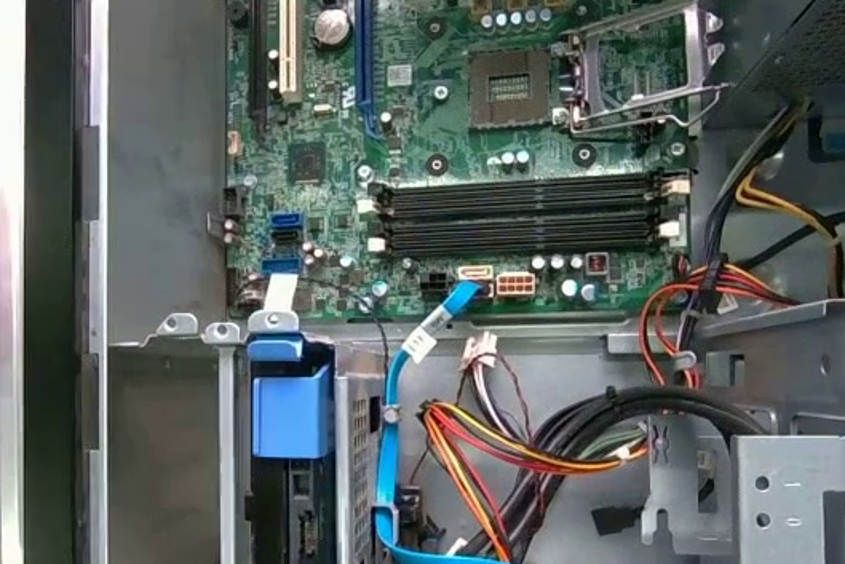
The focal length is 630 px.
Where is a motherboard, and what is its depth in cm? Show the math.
Position in the image: (436, 131)
Opposite edges: (227, 145), (689, 145)
Apparent span = 689 - 227 = 462 px
True span ≈ 24.3 cm
Distance = focal length × true span / apparent span = 630 × 24.3 / 462 = 33.1 cm
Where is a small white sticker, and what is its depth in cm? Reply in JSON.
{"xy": [401, 74], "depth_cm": 34.2}
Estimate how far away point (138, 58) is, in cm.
28.0
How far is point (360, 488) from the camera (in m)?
0.233
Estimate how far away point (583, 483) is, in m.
0.334
